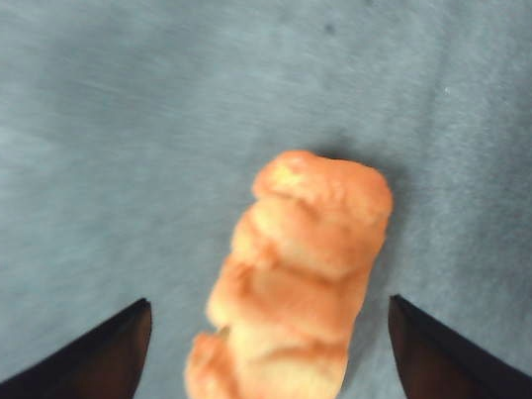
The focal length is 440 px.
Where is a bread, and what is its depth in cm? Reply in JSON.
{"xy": [291, 296], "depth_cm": 16.0}
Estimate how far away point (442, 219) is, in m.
0.188
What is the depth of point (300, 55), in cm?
21.8
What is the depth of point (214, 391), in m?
0.155
